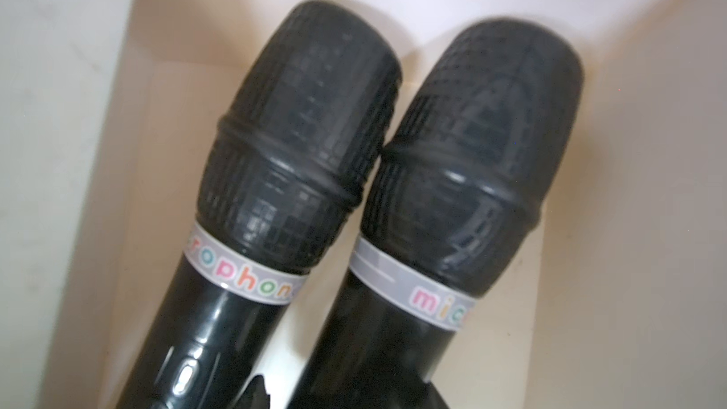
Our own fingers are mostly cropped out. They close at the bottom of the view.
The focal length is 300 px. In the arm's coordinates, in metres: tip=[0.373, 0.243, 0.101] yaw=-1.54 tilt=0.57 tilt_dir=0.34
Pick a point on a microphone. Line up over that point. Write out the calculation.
Microphone: pixel (520, 82)
Going straight down, the gripper lands at: (342, 395)
Error right in the picture ≈ 0.049 m
Error up in the picture ≈ 0.084 m
Picture right, in the arm's axes = (cos(yaw), sin(yaw)) = (cos(-1.54), sin(-1.54)) = (0.031, -1.000)
Picture up, in the arm's axes = (-sin(yaw), cos(yaw)) = (1.000, 0.031)
Move = error right · picture right + error up · picture up = 0.049 · (0.031, -1.000) + 0.084 · (1.000, 0.031) = (0.086, -0.046) m
New position = tip + move = (0.373, 0.243) + (0.086, -0.046) = (0.459, 0.197) m
Distance to move = √(0.086² + (-0.046)²) = 0.098 m
Lined up already (within 0.02 m)? 0.098 ≥ 0.02, so no
